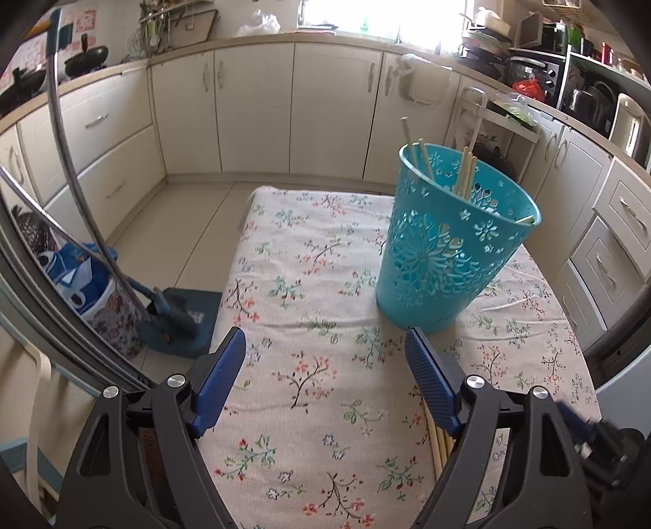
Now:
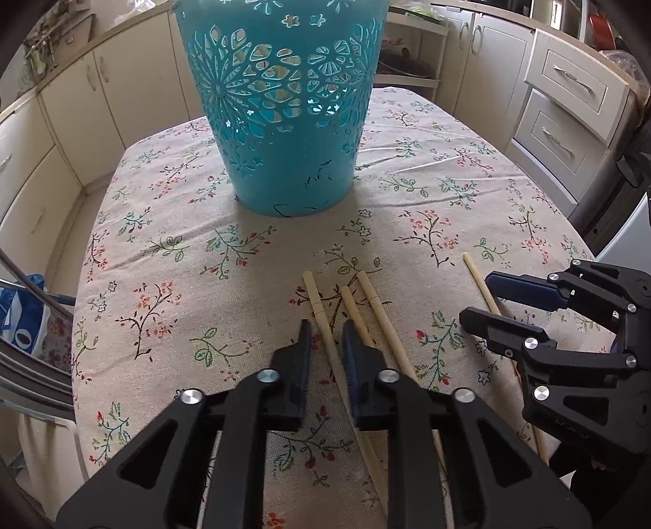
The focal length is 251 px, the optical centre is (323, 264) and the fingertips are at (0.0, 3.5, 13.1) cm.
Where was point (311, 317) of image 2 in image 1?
[419, 406]
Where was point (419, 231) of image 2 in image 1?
[486, 361]
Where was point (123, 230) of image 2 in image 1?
[275, 293]
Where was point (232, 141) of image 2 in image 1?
[409, 283]
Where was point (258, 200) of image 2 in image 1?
[400, 318]
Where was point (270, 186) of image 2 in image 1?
[415, 315]
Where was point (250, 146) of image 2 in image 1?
[419, 293]
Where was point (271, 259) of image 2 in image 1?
[401, 362]
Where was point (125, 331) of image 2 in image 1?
[283, 385]
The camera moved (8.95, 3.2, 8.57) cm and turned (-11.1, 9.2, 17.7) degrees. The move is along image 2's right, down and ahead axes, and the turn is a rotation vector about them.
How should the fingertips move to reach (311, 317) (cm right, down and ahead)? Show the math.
In image 1: (419, 406)
Lens distortion: too large to triangulate
Estimated depth: about 13.6 cm
Right of the camera = (x - centre x) * depth / focal length = (311 - 323) * 13.6 / 251 = -0.7 cm
Down from the camera = (y - centre y) * depth / focal length = (317 - 264) * 13.6 / 251 = 2.9 cm
From the fingertips = (right, down, depth) - fingertips = (-0.7, 2.9, 13.6) - (0.0, 3.5, 13.1) = (-0.7, -0.6, 0.5) cm
Between the fingers? maybe
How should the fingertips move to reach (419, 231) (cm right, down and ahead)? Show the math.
In image 1: (486, 361)
Lens distortion: too large to triangulate
Estimated depth: about 17.5 cm
Right of the camera: about 7.0 cm
Down from the camera: about -2.5 cm
From the fingertips = (right, down, depth) - fingertips = (7.0, -2.5, 17.5) - (0.0, 3.5, 13.1) = (7.0, -6.0, 4.4) cm
Between the fingers? no
